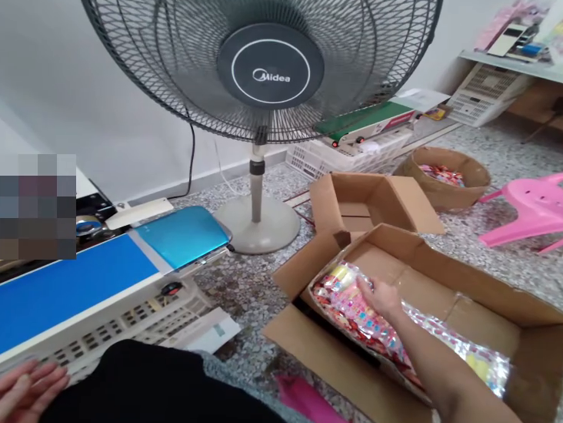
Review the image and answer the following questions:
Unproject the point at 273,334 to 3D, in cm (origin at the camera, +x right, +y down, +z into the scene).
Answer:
(-1.3, 32.8, 50.8)

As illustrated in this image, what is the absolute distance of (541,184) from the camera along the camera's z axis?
1080 millimetres

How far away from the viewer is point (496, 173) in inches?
61.54

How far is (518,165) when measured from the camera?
5.530ft

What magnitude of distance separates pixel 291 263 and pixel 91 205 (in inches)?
17.66

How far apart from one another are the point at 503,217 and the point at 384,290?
127.4 centimetres

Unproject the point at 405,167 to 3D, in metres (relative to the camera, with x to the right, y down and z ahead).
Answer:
(0.630, -0.294, 1.172)

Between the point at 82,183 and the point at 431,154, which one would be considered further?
the point at 431,154

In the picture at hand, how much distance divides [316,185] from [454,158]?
864 mm

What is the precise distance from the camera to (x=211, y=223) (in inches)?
21.42

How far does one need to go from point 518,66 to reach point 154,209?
2472mm

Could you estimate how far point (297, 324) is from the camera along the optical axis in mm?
549

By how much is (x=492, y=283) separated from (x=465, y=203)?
74.4 cm

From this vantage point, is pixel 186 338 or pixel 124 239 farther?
pixel 186 338

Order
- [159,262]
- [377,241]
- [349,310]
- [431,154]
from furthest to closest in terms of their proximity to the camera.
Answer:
[431,154]
[377,241]
[349,310]
[159,262]

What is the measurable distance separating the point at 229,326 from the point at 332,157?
36.73 inches

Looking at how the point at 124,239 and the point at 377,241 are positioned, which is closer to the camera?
the point at 124,239

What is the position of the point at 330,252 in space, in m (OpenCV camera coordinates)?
(0.142, 0.153, 0.689)

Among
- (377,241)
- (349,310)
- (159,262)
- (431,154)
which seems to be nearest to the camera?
(159,262)

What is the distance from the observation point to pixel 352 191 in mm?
1072

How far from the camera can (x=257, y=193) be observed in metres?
0.849

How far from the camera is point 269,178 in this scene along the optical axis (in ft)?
4.322

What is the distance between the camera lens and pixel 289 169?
1375 mm
